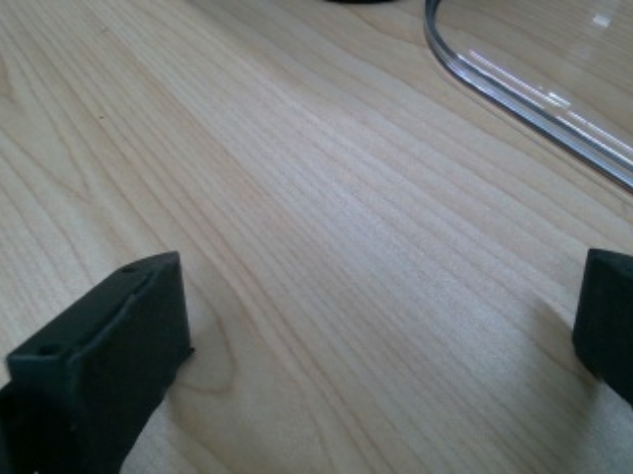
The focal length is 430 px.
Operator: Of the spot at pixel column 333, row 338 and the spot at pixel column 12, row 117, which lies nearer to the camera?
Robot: spot at pixel column 333, row 338
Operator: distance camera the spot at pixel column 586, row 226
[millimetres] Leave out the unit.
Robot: 108
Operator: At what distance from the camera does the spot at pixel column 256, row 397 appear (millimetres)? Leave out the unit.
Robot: 95
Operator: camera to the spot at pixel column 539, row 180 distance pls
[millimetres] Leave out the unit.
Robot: 116
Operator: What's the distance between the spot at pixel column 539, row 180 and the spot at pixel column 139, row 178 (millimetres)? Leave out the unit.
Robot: 112
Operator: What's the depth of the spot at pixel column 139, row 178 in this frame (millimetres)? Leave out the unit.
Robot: 124
